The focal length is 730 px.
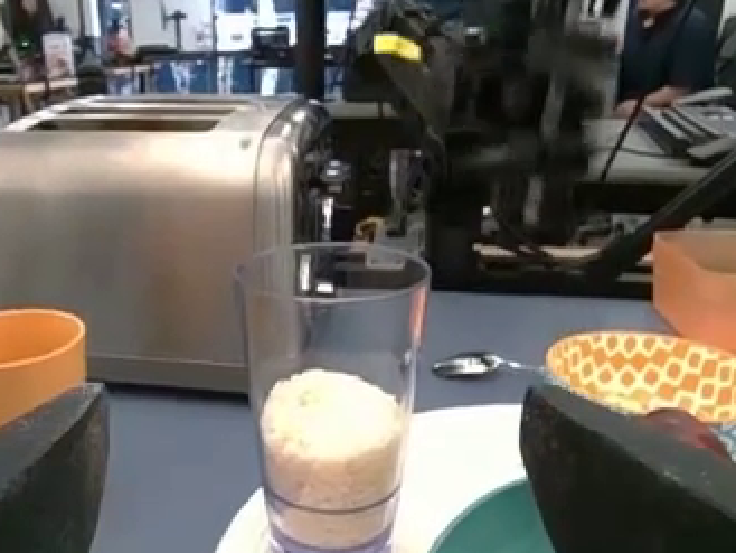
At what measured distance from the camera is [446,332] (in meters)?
0.666

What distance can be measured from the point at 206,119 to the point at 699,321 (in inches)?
17.02

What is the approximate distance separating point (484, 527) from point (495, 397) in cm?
21.1

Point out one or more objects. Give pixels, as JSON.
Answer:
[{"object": "glass", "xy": [332, 408]}]

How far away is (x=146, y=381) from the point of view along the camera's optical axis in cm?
52.2

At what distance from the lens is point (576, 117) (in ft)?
1.803

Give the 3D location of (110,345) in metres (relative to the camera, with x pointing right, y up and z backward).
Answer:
(-0.191, -0.051, -0.514)

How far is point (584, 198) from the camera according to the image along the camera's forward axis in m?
1.091

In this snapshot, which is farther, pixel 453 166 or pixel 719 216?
pixel 719 216

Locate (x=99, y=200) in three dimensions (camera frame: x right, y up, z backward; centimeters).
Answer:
(-18.6, 5.3, -48.1)

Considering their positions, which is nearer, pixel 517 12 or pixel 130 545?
pixel 130 545

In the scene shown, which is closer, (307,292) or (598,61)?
(307,292)

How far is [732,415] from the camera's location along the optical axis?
1.527ft

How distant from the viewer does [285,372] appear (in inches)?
11.96

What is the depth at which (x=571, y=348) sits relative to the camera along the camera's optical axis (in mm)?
501

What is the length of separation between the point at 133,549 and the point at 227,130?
0.283 metres

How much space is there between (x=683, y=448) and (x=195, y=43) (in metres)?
4.404

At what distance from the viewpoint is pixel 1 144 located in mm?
495
